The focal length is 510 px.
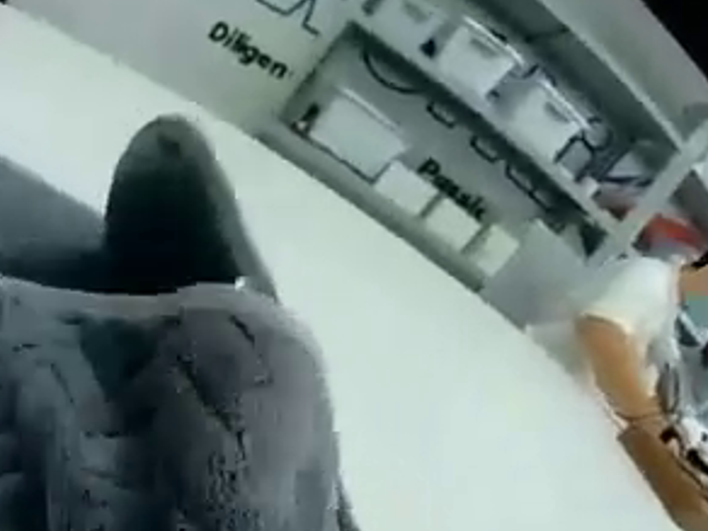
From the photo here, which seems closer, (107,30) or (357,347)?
(357,347)

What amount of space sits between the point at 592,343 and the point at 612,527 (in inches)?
29.75

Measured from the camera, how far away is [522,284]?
4.975 ft

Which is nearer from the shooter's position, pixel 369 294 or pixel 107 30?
pixel 369 294

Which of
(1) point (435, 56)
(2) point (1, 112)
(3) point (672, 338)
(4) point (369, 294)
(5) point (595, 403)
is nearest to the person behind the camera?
(2) point (1, 112)

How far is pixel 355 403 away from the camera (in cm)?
27.7

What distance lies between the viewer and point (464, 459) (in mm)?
307

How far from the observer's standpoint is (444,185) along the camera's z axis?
105.28 inches

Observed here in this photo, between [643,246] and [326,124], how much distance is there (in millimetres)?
1823

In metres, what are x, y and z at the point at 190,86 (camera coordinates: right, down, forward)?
(-0.815, -0.957, 2.453)

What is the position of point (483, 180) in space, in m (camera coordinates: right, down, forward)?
(0.685, -0.470, 2.675)

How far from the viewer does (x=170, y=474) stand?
10.4 centimetres

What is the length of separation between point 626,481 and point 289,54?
2412 millimetres

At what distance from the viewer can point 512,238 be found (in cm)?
237.9

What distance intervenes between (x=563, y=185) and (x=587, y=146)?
30.22 inches

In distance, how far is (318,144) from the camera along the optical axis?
221.5 cm

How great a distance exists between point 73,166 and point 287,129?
1833 mm

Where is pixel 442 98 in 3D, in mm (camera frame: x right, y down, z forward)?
(451, -879, 2545)

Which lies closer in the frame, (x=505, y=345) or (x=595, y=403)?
(x=505, y=345)

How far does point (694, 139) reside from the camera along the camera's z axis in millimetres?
2023

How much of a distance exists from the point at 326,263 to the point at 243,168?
22.4cm

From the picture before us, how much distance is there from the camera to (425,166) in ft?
8.673

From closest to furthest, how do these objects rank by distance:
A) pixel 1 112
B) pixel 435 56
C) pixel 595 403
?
1. pixel 1 112
2. pixel 595 403
3. pixel 435 56
